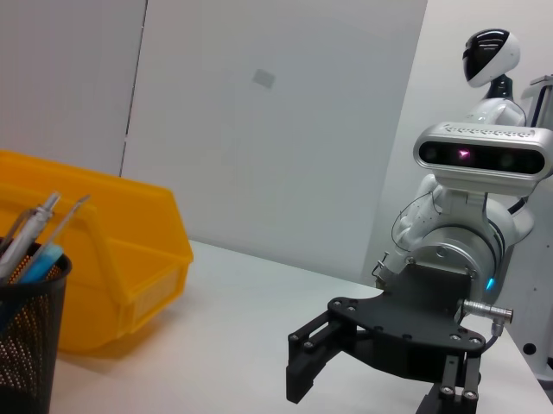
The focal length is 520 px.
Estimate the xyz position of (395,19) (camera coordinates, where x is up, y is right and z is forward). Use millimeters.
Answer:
(266, 174, 740)

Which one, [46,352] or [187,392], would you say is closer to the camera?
[46,352]

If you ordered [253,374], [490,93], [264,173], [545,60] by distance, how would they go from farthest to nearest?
[545,60] > [490,93] > [264,173] > [253,374]

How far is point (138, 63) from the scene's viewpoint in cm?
80.0

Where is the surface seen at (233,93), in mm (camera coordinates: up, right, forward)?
(173, -55, 786)

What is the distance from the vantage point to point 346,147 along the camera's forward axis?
0.772 metres

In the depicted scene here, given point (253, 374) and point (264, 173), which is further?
point (264, 173)

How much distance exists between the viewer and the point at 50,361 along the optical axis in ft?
0.961

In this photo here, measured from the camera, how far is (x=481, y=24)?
2296 millimetres

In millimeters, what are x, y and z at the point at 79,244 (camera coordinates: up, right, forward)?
(-25, -137, 381)

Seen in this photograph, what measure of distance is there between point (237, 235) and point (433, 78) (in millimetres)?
1831

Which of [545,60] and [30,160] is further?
[545,60]

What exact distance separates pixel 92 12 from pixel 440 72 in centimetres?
195.1

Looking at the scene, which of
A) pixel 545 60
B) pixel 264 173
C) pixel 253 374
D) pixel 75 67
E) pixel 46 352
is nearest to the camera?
pixel 46 352

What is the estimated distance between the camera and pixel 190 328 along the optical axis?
498mm

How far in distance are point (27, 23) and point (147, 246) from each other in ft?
1.339

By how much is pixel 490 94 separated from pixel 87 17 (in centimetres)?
166.5

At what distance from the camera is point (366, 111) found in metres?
0.762

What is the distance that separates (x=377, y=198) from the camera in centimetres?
77.5

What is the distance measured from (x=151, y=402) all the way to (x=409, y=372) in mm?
181

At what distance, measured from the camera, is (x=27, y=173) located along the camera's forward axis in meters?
0.520

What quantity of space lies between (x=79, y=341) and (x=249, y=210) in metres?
0.435

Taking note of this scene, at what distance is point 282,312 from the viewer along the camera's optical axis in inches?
23.02
